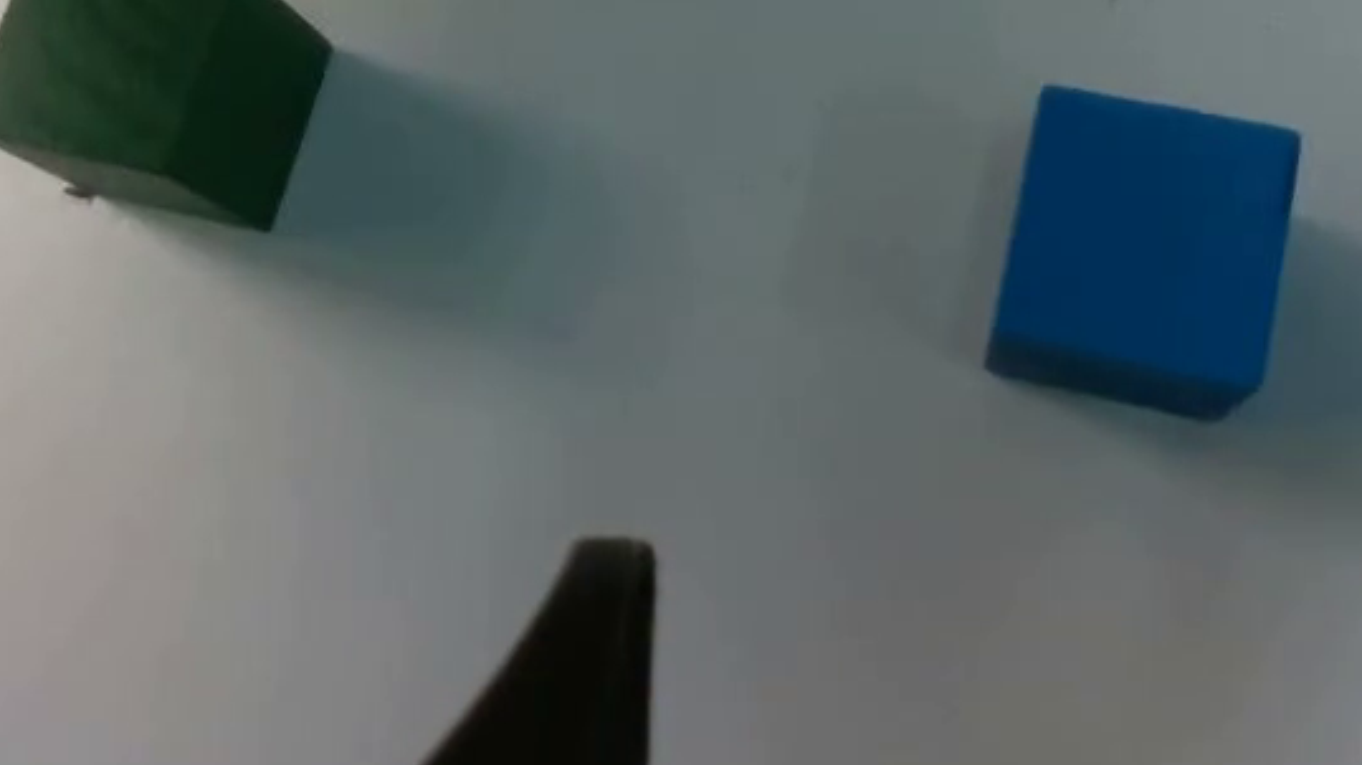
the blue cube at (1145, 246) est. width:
4.8 centimetres
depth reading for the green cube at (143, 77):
32.8 centimetres
